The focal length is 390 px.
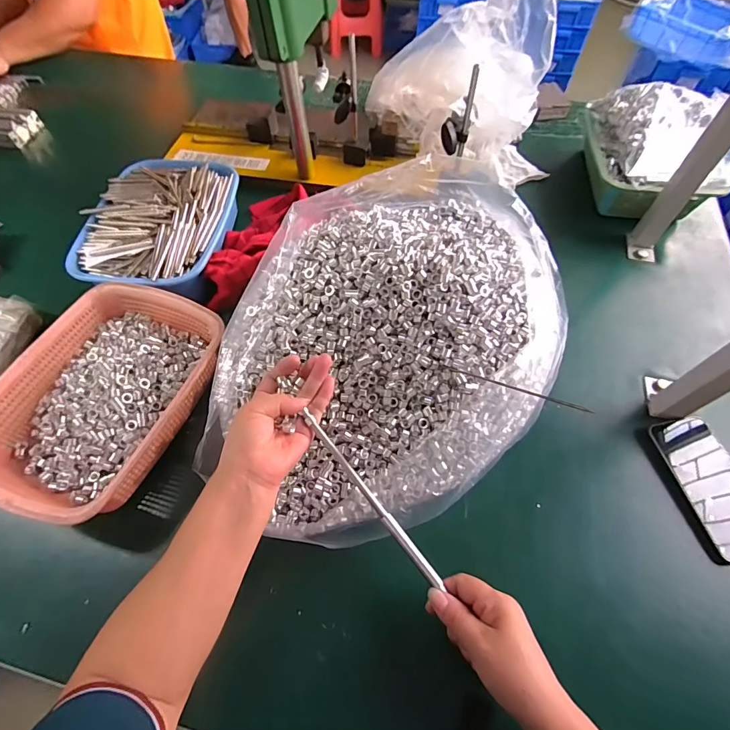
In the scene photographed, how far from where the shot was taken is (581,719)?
0.283 meters

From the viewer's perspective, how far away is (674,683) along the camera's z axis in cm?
35.7

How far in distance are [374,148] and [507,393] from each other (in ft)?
1.878

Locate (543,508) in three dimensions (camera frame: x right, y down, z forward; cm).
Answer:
(20.3, 16.5, 43.4)

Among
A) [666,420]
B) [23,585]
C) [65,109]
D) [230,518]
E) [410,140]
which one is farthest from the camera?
[65,109]

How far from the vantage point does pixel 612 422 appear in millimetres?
491

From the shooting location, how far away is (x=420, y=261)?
0.457 m

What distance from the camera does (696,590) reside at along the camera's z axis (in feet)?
1.284

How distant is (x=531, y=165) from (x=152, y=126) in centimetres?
105.6

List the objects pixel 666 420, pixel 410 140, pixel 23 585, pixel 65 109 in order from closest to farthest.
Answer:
1. pixel 23 585
2. pixel 666 420
3. pixel 410 140
4. pixel 65 109

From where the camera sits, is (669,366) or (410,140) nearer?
(669,366)

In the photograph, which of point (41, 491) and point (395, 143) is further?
point (395, 143)

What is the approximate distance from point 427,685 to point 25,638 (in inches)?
15.83

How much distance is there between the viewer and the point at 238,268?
1.792 feet

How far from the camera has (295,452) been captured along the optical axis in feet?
1.232

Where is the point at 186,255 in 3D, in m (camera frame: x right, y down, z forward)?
(-0.259, -0.157, 0.569)

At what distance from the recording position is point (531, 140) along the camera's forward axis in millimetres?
808

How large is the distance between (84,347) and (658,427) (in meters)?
0.759

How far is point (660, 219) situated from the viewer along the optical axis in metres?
0.603

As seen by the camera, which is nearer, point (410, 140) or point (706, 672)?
point (706, 672)

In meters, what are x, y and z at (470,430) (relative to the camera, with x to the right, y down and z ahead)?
(0.114, 0.072, 0.417)

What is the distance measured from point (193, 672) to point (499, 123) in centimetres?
84.5

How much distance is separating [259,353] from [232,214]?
37.1cm
